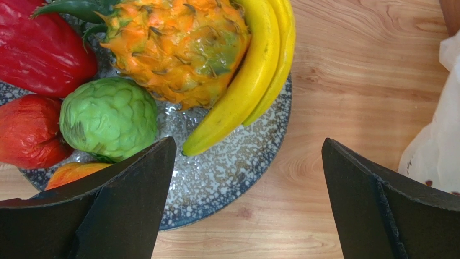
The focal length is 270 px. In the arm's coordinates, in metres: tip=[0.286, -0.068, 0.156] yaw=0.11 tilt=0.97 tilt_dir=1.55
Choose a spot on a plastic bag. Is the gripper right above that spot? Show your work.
Plastic bag: pixel (457, 156)
Spot straight below the gripper: (223, 140)
Error right in the picture: about 0.175 m
Error up in the picture: about -0.008 m
Picture right, in the arm's axes = (cos(yaw), sin(yaw)) = (cos(0.11), sin(0.11)) = (0.994, 0.110)
Picture up, in the arm's axes = (-sin(yaw), cos(yaw)) = (-0.110, 0.994)
Move = error right * picture right + error up * picture up = 0.175 * (0.994, 0.110) + (-0.008) * (-0.110, 0.994) = (0.175, 0.011) m
New position = tip + move = (0.286, -0.068) + (0.175, 0.011) = (0.461, -0.057) m
Distance to move = sqrt(0.175^2 + 0.011^2) = 0.175 m
Lined up (within 0.02 m)? 0.175 >= 0.02, so no
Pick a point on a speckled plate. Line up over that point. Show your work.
Speckled plate: pixel (215, 175)
Spot straight below the gripper: (223, 140)
Error right in the picture: about -0.008 m
Error up in the picture: about -0.035 m
Picture right, in the arm's axes = (cos(yaw), sin(yaw)) = (cos(0.11), sin(0.11)) = (0.994, 0.110)
Picture up, in the arm's axes = (-sin(yaw), cos(yaw)) = (-0.110, 0.994)
Move = error right * picture right + error up * picture up = -0.008 * (0.994, 0.110) + (-0.035) * (-0.110, 0.994) = (-0.004, -0.036) m
New position = tip + move = (0.286, -0.068) + (-0.004, -0.036) = (0.282, -0.104) m
Distance to move = sqrt((-0.004)^2 + (-0.036)^2) = 0.036 m
Lined up before the move (within 0.02 m)? 0.036 >= 0.02, so no
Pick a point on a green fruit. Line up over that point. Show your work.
Green fruit: pixel (109, 109)
Spot straight below the gripper: (223, 140)
Error right in the picture: about -0.092 m
Error up in the picture: about 0.023 m
Picture right, in the arm's axes = (cos(yaw), sin(yaw)) = (cos(0.11), sin(0.11)) = (0.994, 0.110)
Picture up, in the arm's axes = (-sin(yaw), cos(yaw)) = (-0.110, 0.994)
Move = error right * picture right + error up * picture up = -0.092 * (0.994, 0.110) + 0.023 * (-0.110, 0.994) = (-0.094, 0.013) m
New position = tip + move = (0.286, -0.068) + (-0.094, 0.013) = (0.192, -0.055) m
Distance to move = sqrt((-0.094)^2 + 0.013^2) = 0.095 m
Lined up before the move (within 0.02 m)? 0.095 >= 0.02, so no
